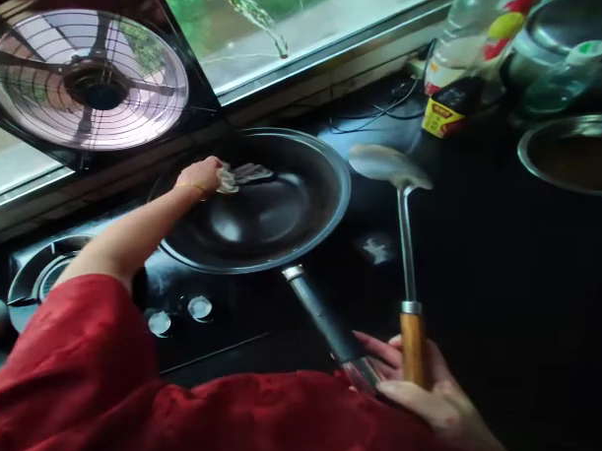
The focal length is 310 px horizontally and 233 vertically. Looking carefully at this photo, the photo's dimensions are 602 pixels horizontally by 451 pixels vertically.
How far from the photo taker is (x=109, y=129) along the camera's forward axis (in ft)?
1.621

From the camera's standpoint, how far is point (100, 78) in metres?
0.400

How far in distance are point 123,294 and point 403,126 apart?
2.261 ft

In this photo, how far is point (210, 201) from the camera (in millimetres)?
531

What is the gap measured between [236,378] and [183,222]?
1.025 feet

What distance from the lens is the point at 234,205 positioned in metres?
0.609

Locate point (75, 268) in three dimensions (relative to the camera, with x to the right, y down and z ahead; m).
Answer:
(-0.208, 0.054, 0.253)

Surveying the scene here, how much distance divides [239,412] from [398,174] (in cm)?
30.4

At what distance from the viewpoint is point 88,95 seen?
0.410 metres

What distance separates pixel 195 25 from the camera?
3179 millimetres

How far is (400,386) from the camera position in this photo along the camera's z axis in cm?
29.8

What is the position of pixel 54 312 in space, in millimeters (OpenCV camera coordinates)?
(-178, 86, 198)

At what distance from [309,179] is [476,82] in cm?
30.9

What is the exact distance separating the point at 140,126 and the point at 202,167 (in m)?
0.210

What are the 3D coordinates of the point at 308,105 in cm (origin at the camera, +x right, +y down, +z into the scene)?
(1.5, -35.5, 69.4)

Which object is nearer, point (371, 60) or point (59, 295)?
point (59, 295)

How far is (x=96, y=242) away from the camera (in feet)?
0.902

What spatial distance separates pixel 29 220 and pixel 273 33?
2.534 ft

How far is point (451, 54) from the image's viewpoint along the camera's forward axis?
1.863ft
